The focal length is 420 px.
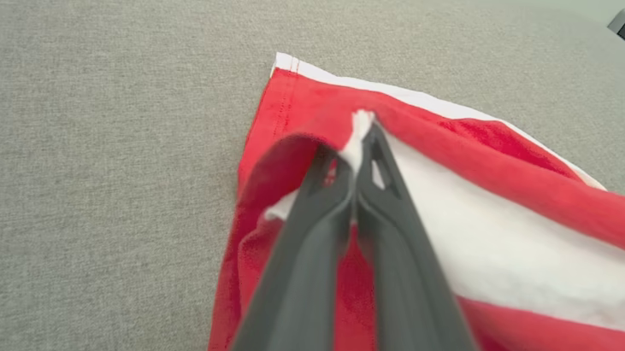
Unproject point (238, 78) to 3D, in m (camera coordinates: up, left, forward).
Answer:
(0.068, 0.052, 0.289)

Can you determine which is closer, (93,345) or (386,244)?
(386,244)

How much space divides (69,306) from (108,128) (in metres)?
0.097

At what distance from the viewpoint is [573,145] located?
347mm

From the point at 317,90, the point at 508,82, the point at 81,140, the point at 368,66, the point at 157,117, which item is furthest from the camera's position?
the point at 508,82

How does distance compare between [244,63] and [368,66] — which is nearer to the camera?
[244,63]

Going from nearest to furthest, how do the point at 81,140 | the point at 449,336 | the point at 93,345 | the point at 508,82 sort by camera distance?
1. the point at 449,336
2. the point at 93,345
3. the point at 81,140
4. the point at 508,82

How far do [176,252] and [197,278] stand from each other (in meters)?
0.017

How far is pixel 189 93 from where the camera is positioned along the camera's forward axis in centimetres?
27.2

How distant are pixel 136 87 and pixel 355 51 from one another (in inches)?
6.87

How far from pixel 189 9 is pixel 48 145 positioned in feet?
0.532

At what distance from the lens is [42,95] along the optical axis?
24.4cm

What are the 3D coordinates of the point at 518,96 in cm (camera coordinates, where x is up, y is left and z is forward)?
(7.2, -19.1, 36.8)

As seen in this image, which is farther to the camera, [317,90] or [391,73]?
[391,73]

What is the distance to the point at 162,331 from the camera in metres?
0.195

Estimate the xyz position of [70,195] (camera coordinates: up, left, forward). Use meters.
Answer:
(-0.010, 0.119, 0.216)

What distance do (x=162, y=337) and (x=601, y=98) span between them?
45.2 centimetres

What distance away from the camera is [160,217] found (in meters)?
0.221

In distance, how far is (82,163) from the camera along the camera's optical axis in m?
0.227

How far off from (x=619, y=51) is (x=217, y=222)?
586 millimetres

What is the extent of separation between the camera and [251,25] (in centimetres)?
33.5

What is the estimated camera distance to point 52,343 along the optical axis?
0.601ft

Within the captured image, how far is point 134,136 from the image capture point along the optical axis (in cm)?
24.4
